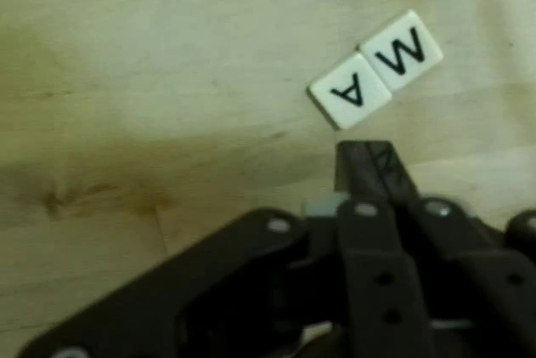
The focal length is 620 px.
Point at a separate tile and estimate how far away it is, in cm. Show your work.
Location: (401, 51)
Opposite edges: (375, 70), (429, 32)
Span in pixels = √((429 - 375)² + (70 - 32)²) = 66 px
Physical span ≈ 1.9 cm
Distance from the camera = focal length × physical span / span in pixels = 620 × 1.9 / 66 = 17.8 cm
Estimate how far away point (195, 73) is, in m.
0.185
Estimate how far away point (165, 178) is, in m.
0.201
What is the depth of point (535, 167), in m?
0.210
